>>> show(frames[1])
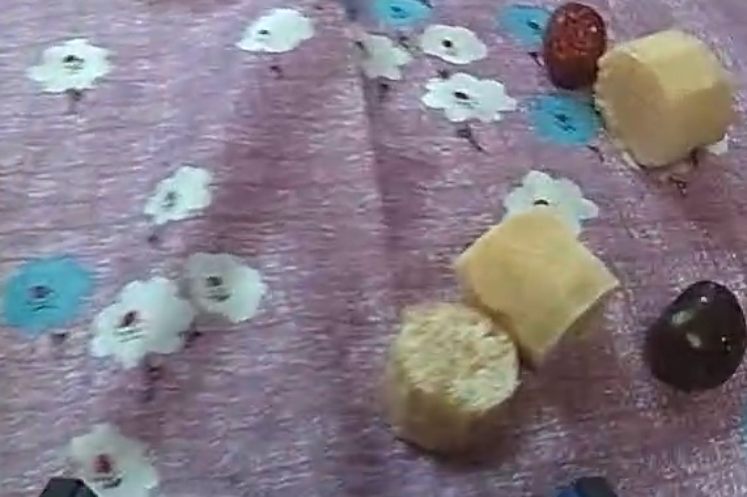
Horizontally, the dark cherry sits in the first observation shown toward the right.
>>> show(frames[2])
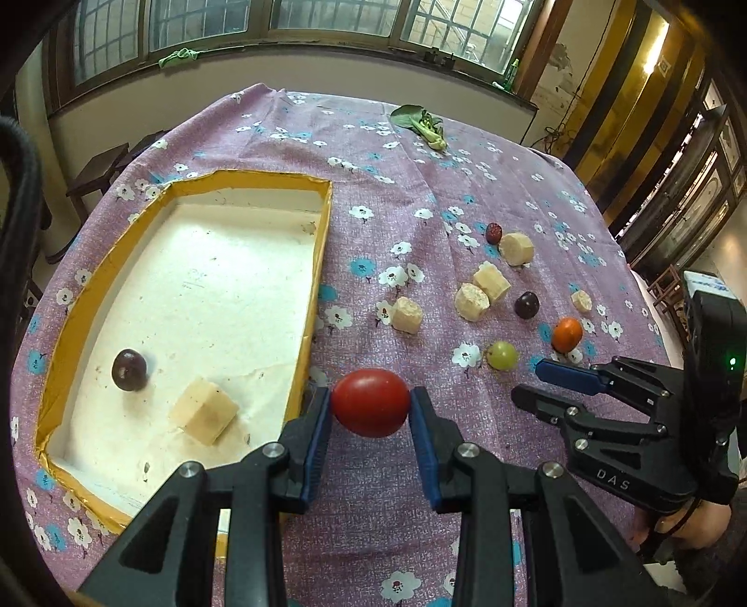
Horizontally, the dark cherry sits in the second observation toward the left.
